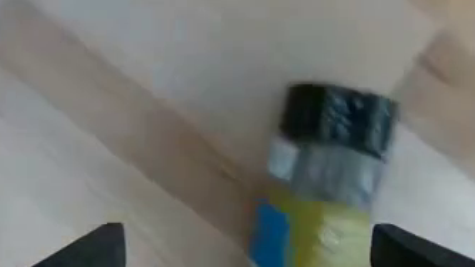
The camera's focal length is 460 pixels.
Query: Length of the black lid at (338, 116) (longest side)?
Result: About 4 cm.
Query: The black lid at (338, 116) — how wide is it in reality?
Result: About 2 cm.
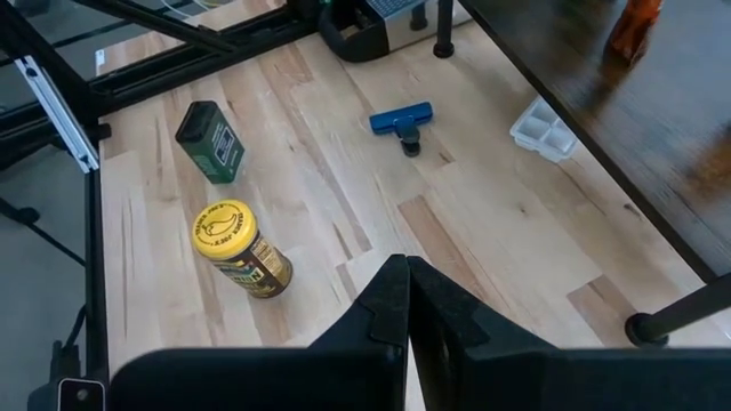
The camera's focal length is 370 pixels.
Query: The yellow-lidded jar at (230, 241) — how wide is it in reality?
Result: About 4 cm.
